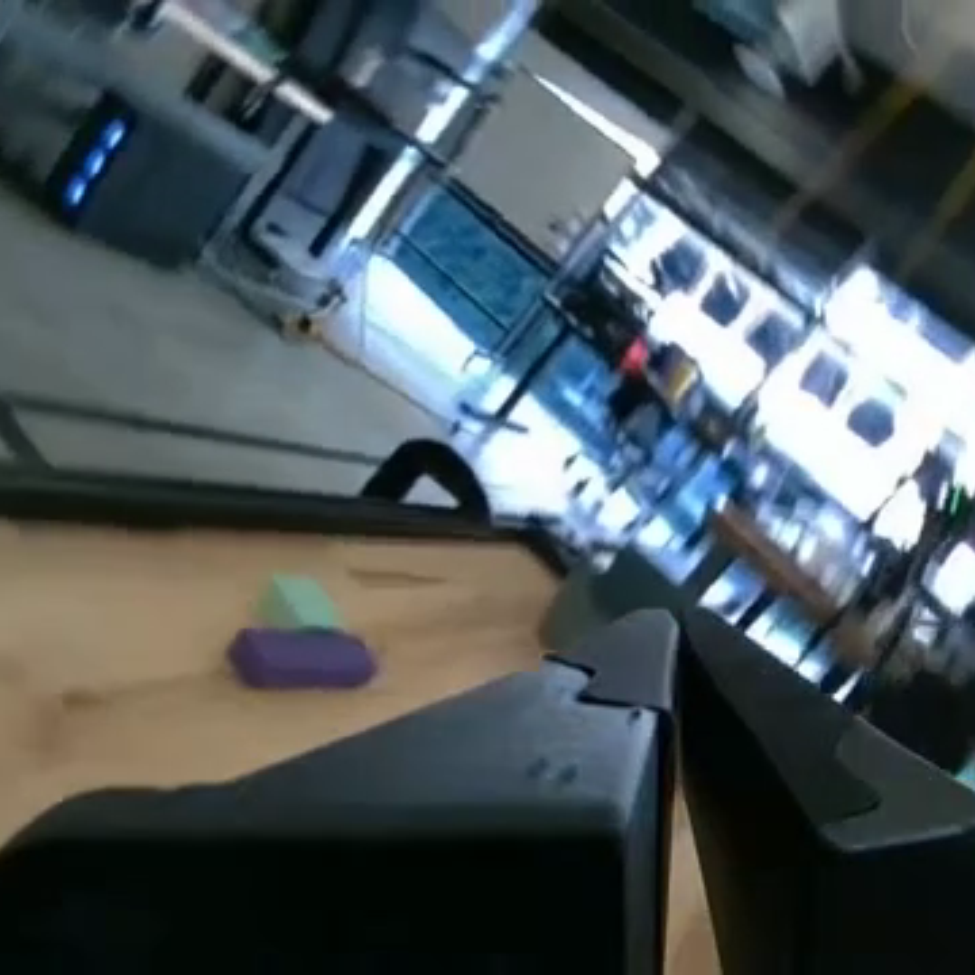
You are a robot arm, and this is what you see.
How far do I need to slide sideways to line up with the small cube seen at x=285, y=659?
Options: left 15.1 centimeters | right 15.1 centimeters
left 15.1 centimeters
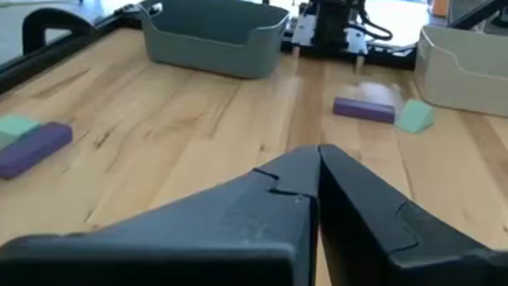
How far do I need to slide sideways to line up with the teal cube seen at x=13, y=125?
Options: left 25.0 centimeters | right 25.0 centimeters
left 25.0 centimeters
